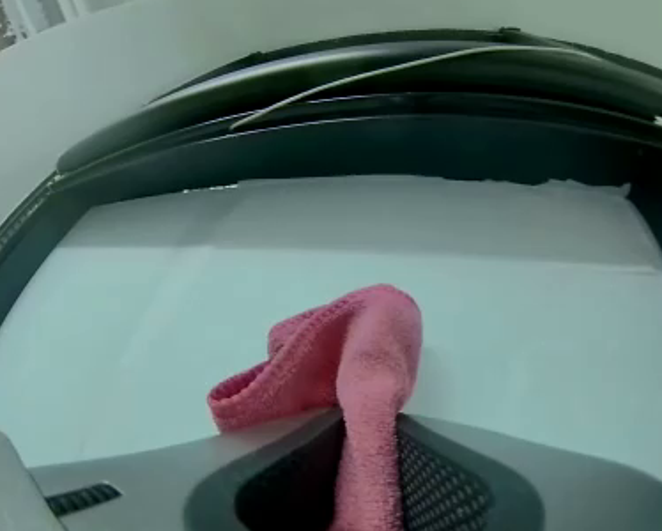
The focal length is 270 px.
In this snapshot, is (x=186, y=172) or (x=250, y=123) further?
(x=186, y=172)

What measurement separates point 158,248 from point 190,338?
5.31 inches

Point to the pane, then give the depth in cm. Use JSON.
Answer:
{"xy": [553, 307], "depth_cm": 12.4}

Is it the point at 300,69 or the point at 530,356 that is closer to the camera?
the point at 530,356

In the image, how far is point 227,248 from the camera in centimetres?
22.7

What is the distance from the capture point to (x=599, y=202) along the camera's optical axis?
0.165 metres

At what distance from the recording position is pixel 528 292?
135 millimetres

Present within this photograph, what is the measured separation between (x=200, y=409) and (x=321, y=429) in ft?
0.298

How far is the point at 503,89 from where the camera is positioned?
0.482ft

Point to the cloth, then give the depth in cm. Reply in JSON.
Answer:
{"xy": [347, 450], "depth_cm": 9.0}

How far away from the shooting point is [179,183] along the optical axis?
12.55 inches

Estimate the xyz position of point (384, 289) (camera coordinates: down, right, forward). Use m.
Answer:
(0.011, 0.025, 0.122)

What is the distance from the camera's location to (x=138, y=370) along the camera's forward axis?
0.539ft

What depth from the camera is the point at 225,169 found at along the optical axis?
0.933ft

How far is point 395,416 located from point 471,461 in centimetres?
4.1

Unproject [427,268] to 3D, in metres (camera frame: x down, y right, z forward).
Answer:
(0.001, 0.062, 0.166)

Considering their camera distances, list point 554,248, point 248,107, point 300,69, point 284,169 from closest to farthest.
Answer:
point 554,248 → point 300,69 → point 248,107 → point 284,169

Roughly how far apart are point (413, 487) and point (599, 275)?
17.7 cm

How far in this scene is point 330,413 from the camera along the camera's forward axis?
0.321ft
